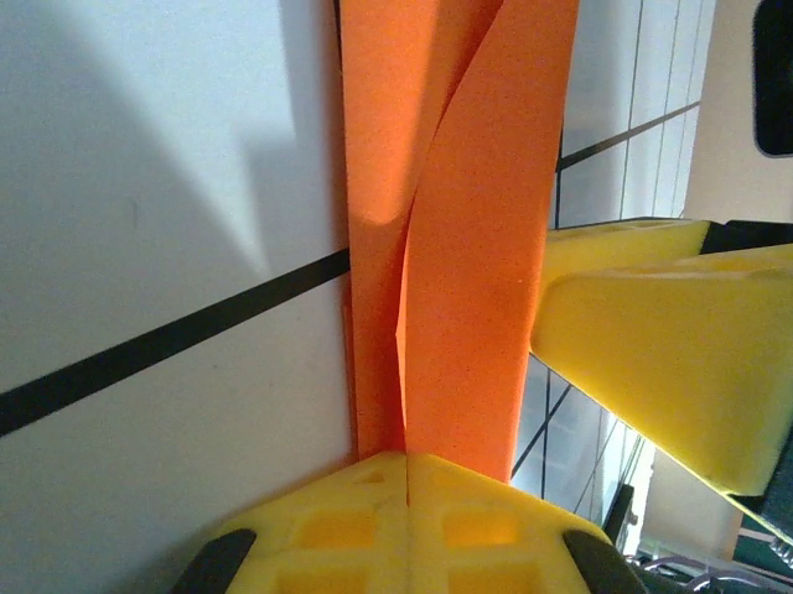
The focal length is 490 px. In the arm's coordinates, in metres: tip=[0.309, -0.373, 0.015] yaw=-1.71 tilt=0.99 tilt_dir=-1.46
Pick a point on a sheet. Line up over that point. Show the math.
Sheet: at (471, 248)
Going straight down, the gripper lands at: (372, 466)
Gap right in the image: about 0.012 m
Gap up in the image: about 0.044 m
Image right, in the arm's axes = (cos(yaw), sin(yaw)) = (cos(-1.71), sin(-1.71)) = (-0.139, -0.990)
Image up, in the arm's axes = (-sin(yaw), cos(yaw)) = (0.990, -0.139)
Move = gap right * image right + gap up * image up = 0.012 * (-0.139, -0.990) + 0.044 * (0.990, -0.139) = (0.042, -0.018) m
Goal = tip + move = (0.309, -0.373) + (0.042, -0.018) = (0.351, -0.391) m
Distance to move = sqrt(0.042^2 + (-0.018)^2) = 0.046 m
Lined up before moving (within 0.02 m)? 0.046 >= 0.02, so no
